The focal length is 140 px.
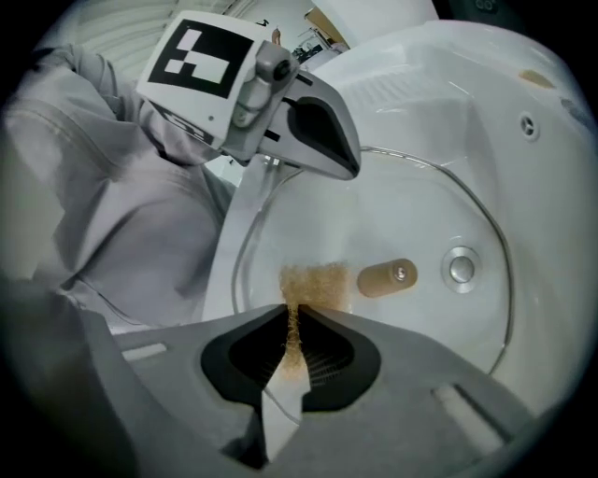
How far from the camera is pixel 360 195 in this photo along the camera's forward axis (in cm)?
22.0

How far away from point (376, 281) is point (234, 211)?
0.191 metres

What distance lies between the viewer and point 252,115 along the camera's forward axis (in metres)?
0.079

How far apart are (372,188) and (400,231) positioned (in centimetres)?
8.4

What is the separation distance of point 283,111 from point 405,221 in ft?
0.698

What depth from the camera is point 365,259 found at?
0.203 metres

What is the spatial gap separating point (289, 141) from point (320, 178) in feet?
0.465

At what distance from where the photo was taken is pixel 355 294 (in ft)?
0.627

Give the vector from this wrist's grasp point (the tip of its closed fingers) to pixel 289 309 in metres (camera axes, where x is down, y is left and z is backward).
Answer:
(0.008, -0.001, -0.002)

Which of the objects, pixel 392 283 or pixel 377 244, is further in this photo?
pixel 377 244

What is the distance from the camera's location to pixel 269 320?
80 mm

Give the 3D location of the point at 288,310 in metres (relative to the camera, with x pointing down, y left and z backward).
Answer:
(0.059, 0.007, -0.104)

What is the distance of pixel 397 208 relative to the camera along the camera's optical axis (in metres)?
0.192

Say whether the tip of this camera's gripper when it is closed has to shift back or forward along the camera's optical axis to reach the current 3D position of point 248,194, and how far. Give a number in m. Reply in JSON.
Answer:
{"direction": "forward", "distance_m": 0.079}

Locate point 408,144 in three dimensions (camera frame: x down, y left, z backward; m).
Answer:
(-0.139, -0.169, -0.157)

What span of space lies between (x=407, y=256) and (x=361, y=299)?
92 mm

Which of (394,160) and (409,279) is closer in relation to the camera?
(409,279)

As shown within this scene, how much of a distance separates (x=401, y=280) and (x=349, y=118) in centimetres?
16.7

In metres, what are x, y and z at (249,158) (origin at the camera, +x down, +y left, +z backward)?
(-0.063, 0.038, -0.102)

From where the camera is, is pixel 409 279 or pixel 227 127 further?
pixel 409 279

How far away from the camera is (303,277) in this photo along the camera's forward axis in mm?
125

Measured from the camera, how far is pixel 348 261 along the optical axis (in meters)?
0.212

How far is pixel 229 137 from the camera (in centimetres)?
8.8

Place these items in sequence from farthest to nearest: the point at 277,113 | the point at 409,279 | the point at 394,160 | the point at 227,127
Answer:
1. the point at 394,160
2. the point at 409,279
3. the point at 277,113
4. the point at 227,127

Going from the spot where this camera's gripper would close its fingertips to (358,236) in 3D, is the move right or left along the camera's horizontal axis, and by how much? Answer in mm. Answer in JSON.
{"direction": "right", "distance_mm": 105}

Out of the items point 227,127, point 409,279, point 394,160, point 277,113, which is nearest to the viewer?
point 227,127

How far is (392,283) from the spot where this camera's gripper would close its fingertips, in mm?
105
